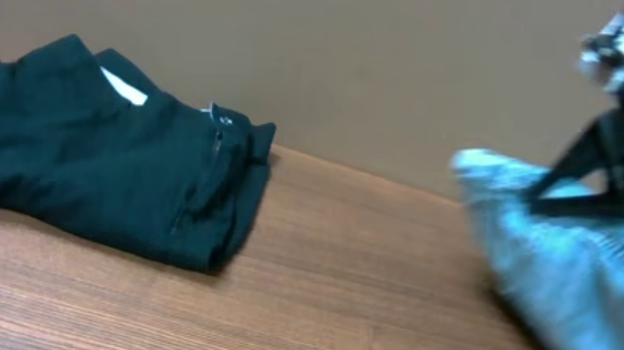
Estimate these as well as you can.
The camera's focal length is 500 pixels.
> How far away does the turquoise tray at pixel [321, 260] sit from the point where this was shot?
no turquoise tray in this image
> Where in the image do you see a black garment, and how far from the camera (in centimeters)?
[74, 151], 43.8 centimetres
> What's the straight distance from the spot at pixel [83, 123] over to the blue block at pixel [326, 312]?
no blue block in this image
